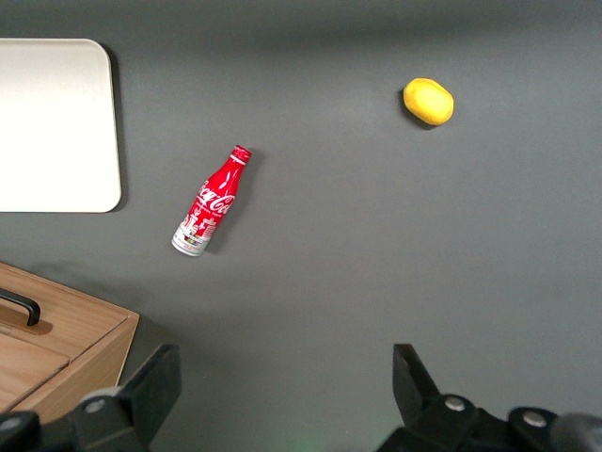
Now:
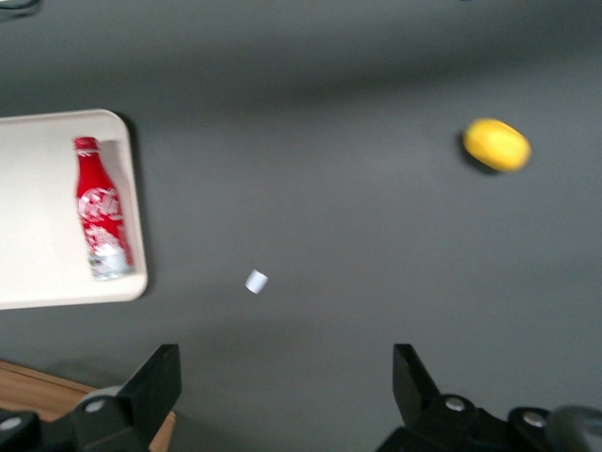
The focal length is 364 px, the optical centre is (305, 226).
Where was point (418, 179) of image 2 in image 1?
[361, 126]
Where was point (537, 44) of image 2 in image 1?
[474, 15]
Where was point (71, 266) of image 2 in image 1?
[55, 179]
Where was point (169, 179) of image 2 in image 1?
[145, 108]
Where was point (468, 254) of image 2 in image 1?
[399, 195]
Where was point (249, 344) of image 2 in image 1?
[207, 258]
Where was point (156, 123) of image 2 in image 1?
[136, 57]
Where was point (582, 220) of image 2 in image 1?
[498, 174]
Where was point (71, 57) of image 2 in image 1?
out of view
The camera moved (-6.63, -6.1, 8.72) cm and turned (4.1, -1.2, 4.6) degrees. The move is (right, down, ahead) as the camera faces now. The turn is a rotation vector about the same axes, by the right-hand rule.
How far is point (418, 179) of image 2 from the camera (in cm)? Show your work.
Match in image 1: (361, 126)
Lens distortion: small
With the camera's turn undone = (361, 126) rotated by (-4.1, 1.2, -4.6) degrees = (361, 149)
Shift in x = 361 - 418 = -57 px
Pixels from centre = 361 - 305 = 56 px
Depth = (focal length · move right - pixels from centre · move ahead) / shift = (364 · (-6.63) - 56 · 8.72) / (-57) = (-2413.32 - 488.32) / (-57) = -2901.64 / (-57) = 50.9 cm
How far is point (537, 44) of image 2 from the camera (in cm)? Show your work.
Match in image 1: (474, 15)
Lens distortion: small
With the camera's turn undone = (474, 15) rotated by (-4.1, 1.2, -4.6) degrees = (461, 34)
Shift in x = 461 - 537 = -76 px
Pixels from centre = 461 - 305 = 156 px
Depth = (focal length · move right - pixels from centre · move ahead) / shift = (364 · (-6.63) - 156 · 8.72) / (-76) = (-2413.32 - 1360.32) / (-76) = -3773.64 / (-76) = 49.7 cm
